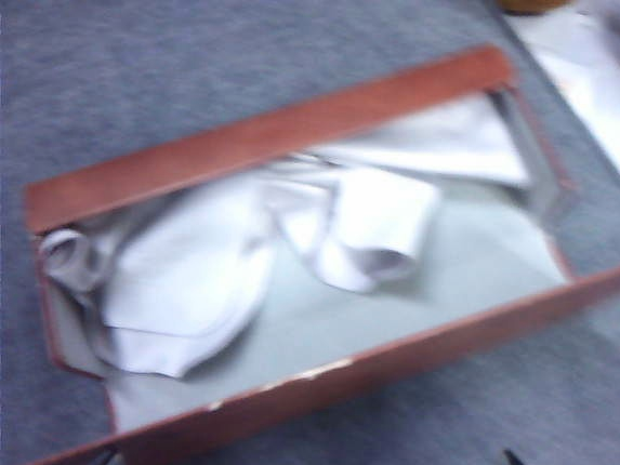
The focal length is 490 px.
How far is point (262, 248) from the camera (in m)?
0.166
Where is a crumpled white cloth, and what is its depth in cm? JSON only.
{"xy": [225, 260], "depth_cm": 16.0}
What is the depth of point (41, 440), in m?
0.149
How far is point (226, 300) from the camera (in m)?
0.159
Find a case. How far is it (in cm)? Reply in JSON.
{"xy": [271, 123], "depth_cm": 15.4}
